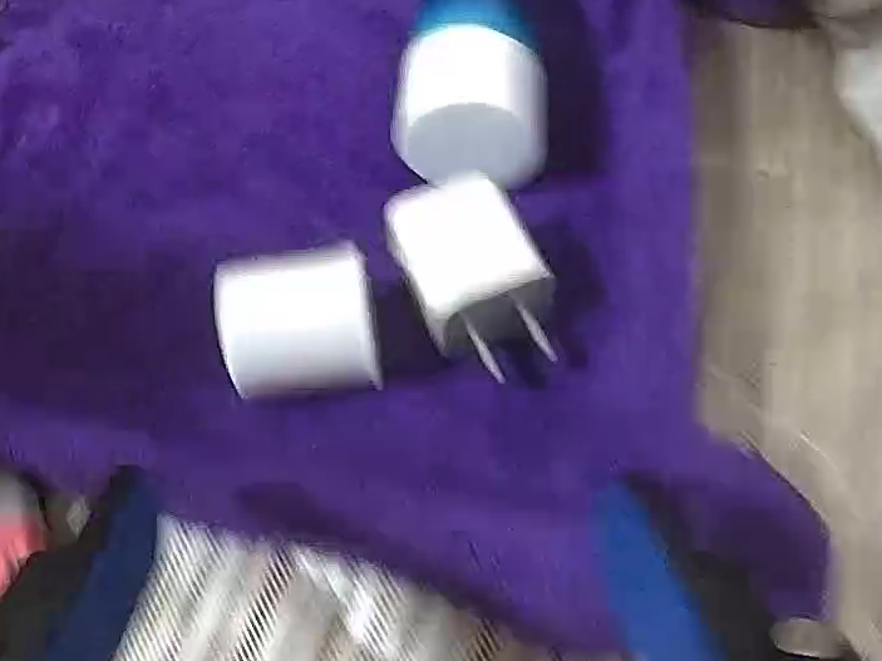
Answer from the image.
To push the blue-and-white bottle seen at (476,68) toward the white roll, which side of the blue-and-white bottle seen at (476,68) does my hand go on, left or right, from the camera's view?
right
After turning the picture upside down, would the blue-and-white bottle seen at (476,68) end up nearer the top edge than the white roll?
no
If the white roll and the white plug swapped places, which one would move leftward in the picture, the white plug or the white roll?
the white plug
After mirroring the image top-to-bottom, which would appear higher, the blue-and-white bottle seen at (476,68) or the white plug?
the white plug
